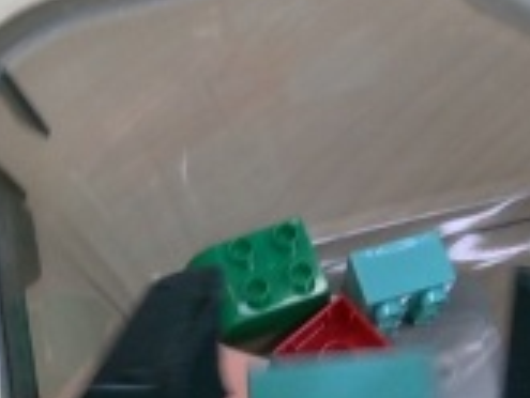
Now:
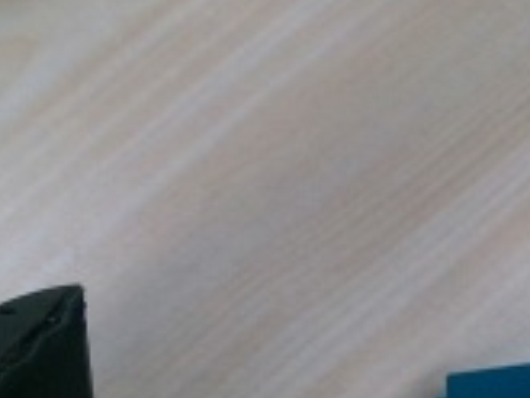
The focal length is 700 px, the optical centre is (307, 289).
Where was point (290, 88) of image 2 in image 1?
out of view
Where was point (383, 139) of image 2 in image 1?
out of view
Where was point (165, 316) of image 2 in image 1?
out of view
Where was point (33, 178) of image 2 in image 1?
out of view
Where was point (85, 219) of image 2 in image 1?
out of view
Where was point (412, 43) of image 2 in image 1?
out of view
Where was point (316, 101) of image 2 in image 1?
out of view
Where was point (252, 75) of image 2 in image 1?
out of view
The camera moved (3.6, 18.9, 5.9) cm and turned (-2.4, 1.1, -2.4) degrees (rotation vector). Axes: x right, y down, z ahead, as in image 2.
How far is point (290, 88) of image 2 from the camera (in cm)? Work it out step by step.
Match in image 1: out of view, so can't triangulate
Depth by eye ≈ 16.2 cm
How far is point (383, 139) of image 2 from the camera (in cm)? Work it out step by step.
Match in image 1: out of view, so can't triangulate
Depth by eye ≈ 16.0 cm
